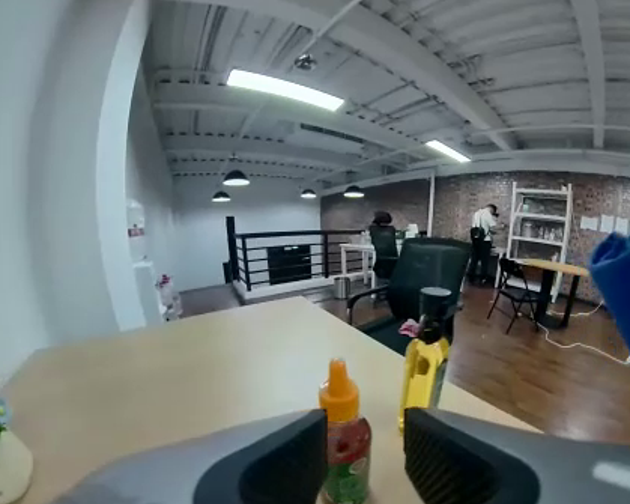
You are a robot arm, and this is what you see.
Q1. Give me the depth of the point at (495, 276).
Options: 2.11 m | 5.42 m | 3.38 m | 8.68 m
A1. 3.38 m

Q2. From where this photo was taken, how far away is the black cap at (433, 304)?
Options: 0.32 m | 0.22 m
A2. 0.22 m

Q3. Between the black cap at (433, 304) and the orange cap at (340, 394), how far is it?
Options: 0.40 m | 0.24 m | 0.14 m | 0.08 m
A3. 0.14 m

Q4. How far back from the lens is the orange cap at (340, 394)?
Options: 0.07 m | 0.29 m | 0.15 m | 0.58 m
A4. 0.15 m

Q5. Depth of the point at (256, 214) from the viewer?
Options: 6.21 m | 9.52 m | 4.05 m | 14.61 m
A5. 6.21 m

